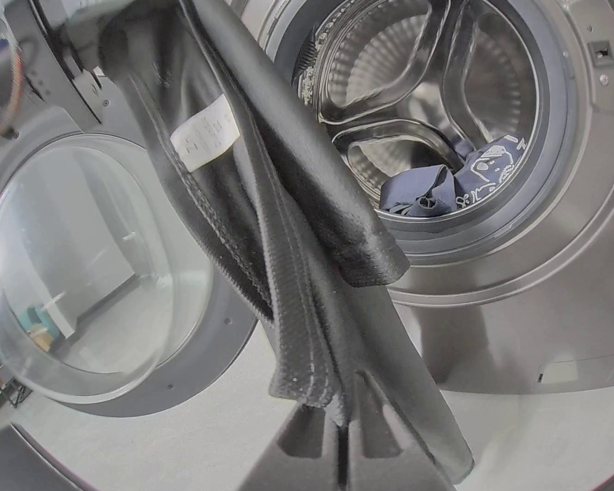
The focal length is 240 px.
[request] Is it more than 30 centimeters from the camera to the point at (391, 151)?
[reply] yes
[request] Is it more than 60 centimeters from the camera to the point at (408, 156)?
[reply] no
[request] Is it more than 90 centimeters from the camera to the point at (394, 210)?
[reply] no
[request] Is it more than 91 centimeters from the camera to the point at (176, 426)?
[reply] no
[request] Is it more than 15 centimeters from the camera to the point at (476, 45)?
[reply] yes
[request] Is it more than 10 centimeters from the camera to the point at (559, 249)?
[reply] yes
